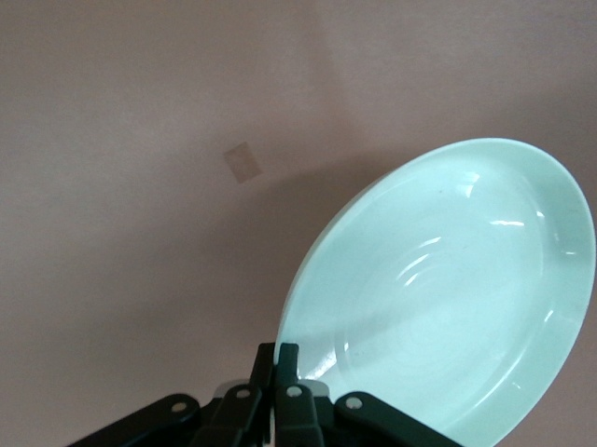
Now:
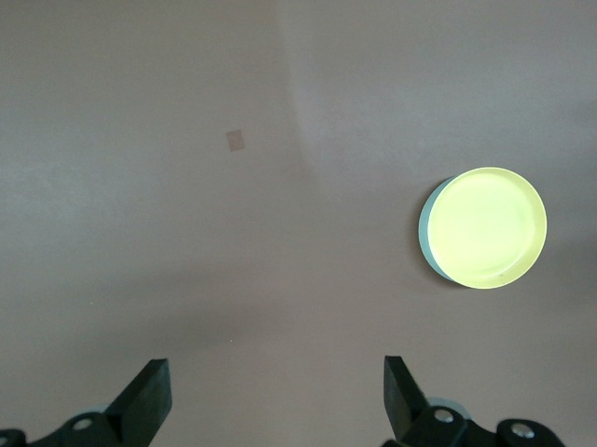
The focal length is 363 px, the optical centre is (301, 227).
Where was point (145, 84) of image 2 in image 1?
[68, 97]
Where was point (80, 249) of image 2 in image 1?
[75, 349]
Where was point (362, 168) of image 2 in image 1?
hidden
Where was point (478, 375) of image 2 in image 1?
out of view
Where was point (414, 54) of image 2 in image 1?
out of view
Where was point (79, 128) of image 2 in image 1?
[4, 191]
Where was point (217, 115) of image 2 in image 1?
[200, 127]
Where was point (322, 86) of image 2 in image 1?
[386, 20]
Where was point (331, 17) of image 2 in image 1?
out of view
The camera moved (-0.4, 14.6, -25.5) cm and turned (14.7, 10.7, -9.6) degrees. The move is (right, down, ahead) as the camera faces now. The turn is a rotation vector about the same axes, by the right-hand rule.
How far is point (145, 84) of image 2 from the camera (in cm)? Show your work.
In image 1: (68, 97)
Lens distortion: small
With the camera's turn undone = (68, 97) rotated by (-14.7, -10.7, 9.6) degrees = (2, 140)
Shift in x = 2 - 145 = -143 px
Pixels from centre = 2 - 301 = -299 px
Depth = (focal length * move right - pixels from centre * move ahead) / shift = (363 * (-0.4) - (-299) * (-25.5)) / (-143) = (-145.2 - 7624.5) / (-143) = -7769.7 / (-143) = 54.3 cm
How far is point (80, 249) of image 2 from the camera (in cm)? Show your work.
In image 1: (75, 349)
Lens distortion: small
With the camera's turn undone = (75, 349) rotated by (-14.7, -10.7, 9.6) degrees = (-107, 437)
Shift in y = 437 - 249 = 188 px
Pixels from centre = 437 - 227 = 210 px
Depth = (focal length * move down - pixels from centre * move ahead) / shift = (363 * 14.6 - 210 * (-25.5)) / 188 = (5299.8 - (-5355)) / 188 = 10654.8 / 188 = 56.7 cm
